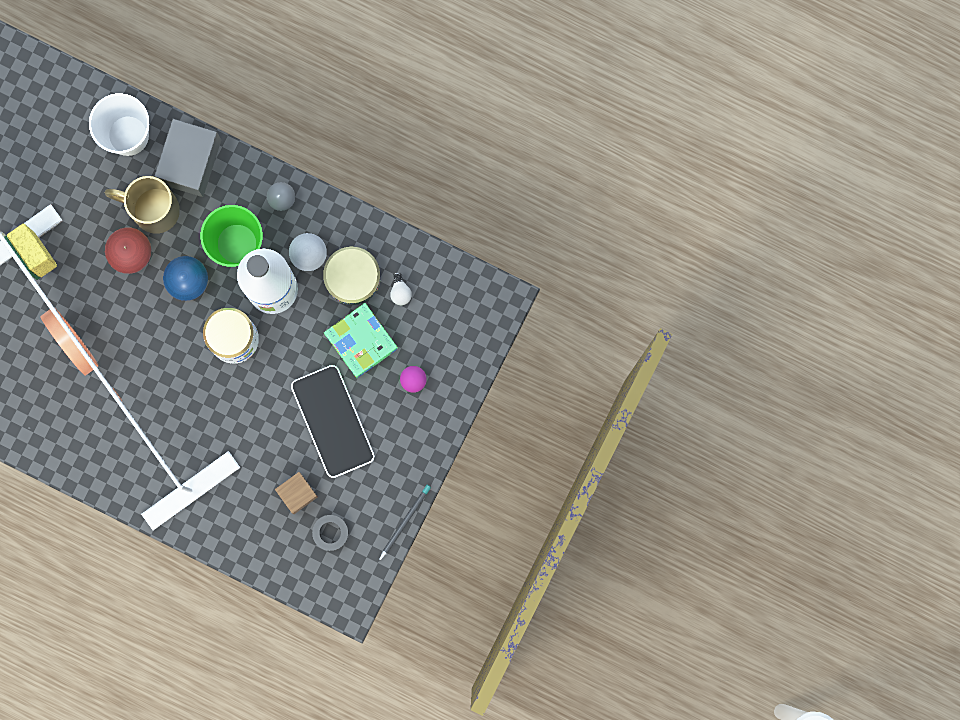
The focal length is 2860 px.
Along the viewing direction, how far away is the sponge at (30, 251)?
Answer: 416 cm
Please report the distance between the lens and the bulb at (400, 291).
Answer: 427 cm
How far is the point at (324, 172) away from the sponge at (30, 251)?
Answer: 109 cm
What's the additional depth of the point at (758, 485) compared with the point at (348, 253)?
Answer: 86 cm
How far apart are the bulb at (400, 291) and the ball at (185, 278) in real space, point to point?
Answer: 32 cm
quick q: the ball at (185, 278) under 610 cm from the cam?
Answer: yes
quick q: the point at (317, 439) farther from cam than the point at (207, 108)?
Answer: no
